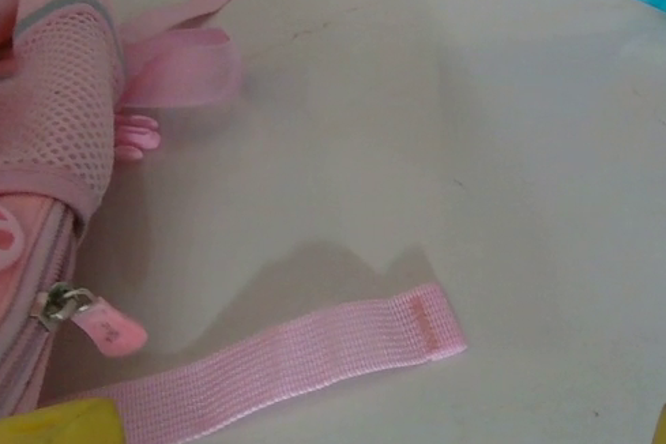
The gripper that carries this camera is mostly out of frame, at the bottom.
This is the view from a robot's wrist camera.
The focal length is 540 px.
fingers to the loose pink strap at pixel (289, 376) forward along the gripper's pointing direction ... 6 cm
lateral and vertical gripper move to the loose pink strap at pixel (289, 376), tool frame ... left: 3 cm; down: 4 cm
